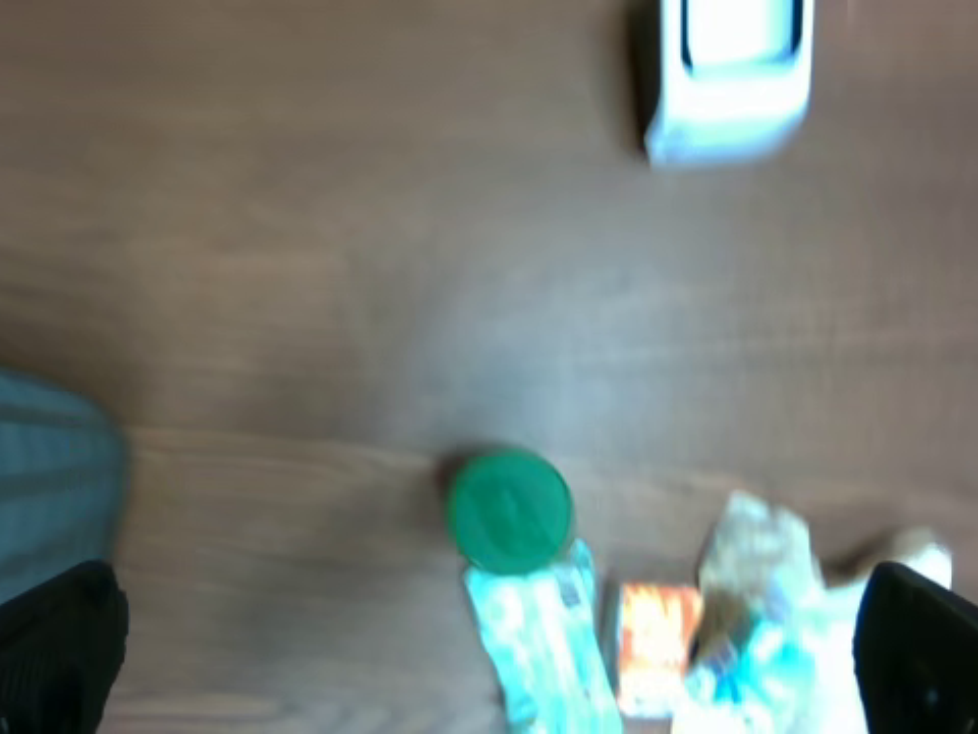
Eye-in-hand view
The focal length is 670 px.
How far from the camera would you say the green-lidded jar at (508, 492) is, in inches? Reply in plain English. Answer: Looks like 13.5 inches.
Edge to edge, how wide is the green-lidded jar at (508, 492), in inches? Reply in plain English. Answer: Roughly 2.6 inches.
